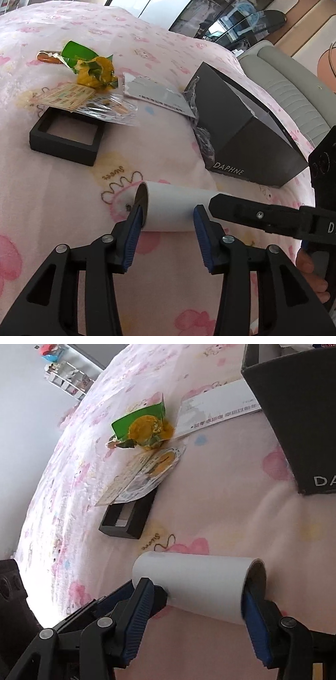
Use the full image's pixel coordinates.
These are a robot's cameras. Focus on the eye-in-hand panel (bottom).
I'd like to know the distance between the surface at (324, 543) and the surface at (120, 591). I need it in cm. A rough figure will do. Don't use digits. sixteen centimetres
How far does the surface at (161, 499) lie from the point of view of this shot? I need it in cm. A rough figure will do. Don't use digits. twenty-two centimetres
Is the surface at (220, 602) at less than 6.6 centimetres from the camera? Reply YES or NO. NO
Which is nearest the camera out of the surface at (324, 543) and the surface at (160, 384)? the surface at (324, 543)
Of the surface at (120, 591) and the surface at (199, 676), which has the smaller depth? the surface at (199, 676)
